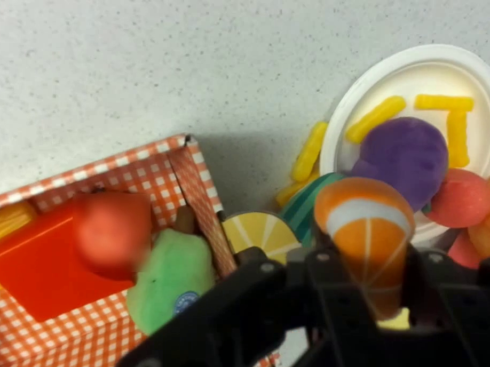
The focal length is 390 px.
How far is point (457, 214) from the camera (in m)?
0.310
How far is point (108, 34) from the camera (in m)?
0.261
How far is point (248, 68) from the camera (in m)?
0.291
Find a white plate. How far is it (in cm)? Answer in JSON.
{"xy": [436, 68], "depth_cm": 31.7}
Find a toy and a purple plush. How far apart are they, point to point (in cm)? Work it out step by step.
Toy: pixel (393, 104), depth ≈ 31.9 cm
Purple plush: pixel (403, 160), depth ≈ 28.5 cm
Offset across the image ≈ 4.9 cm
Depth offset = 31.9 - 28.5 = 3.4 cm
Distance = √(offset across the image² + depth offset²) = √(4.9² + 3.4²) = 6.0 cm
